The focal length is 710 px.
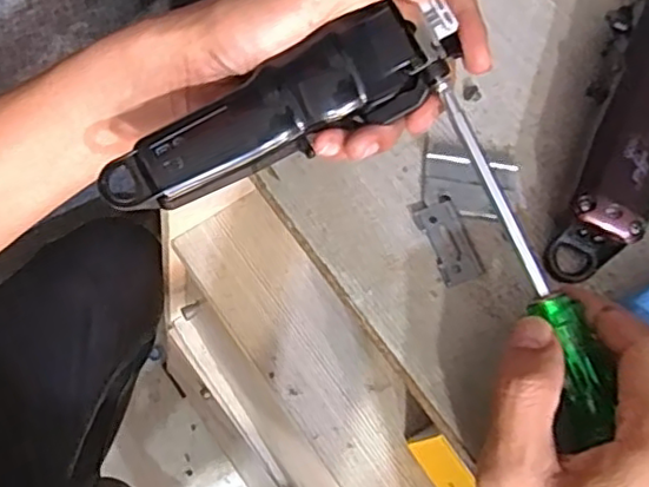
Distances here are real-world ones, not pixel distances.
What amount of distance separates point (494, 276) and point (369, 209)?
0.068 m

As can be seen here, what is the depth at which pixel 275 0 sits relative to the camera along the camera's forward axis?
0.311 m

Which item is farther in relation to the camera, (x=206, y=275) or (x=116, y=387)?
(x=116, y=387)

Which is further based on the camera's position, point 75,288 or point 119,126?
point 75,288

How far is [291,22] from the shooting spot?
31.5cm

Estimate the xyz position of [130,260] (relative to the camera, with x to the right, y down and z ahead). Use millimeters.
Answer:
(-199, 17, 700)

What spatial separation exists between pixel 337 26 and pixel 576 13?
17.6 centimetres

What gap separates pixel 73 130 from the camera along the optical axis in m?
0.350

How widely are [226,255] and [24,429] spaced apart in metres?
0.236

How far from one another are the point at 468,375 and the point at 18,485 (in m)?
0.406

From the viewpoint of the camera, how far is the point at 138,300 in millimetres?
696

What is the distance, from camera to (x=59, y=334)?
0.640 meters

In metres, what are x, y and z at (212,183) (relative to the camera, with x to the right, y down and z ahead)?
(-0.053, -0.028, 0.327)

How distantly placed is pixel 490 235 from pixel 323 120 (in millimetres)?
110

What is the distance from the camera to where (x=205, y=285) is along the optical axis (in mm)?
622

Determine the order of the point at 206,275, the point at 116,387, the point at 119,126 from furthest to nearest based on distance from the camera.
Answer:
the point at 116,387 → the point at 206,275 → the point at 119,126

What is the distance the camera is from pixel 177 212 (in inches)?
24.88

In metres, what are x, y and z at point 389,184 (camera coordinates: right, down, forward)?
(0.031, -0.030, 0.380)

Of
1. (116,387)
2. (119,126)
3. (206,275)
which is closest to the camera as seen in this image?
(119,126)

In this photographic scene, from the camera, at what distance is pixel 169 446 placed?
1146 mm

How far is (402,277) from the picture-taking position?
36.3cm

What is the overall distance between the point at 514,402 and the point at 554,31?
23.4cm
